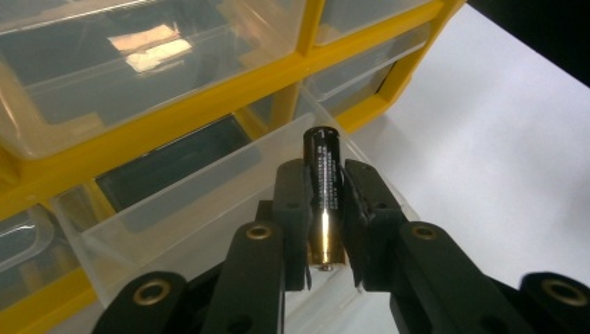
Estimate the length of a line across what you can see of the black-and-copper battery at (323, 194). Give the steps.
Physical size ≈ 5.0 cm
Edges: (320, 127), (328, 268)
Apparent size = √((328 − 320)² + (268 − 127)²) = 141 px
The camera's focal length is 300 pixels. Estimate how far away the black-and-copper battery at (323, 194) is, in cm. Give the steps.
Distance = focal length × physical size / apparent size = 300 × 5.0 / 141 = 10.6 cm
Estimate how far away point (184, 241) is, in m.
0.210
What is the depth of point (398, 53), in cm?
20.2
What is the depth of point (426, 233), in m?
0.070
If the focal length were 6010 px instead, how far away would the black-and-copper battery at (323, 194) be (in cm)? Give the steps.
Distance = focal length × physical size / apparent size = 6010 × 5.0 / 141 = 213.1 cm
